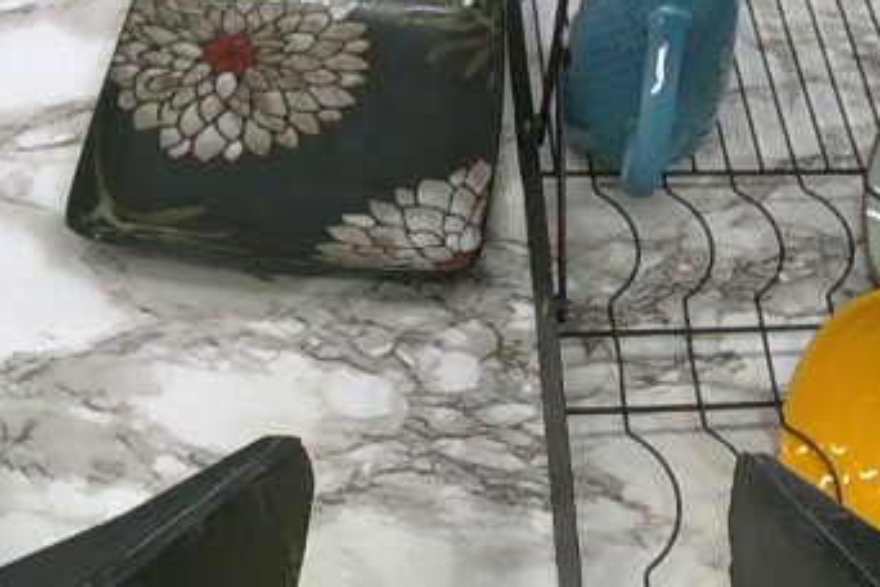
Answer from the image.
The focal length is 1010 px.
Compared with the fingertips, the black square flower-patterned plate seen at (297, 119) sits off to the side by 0.114m to the left.
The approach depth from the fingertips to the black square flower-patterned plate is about 0.336m.
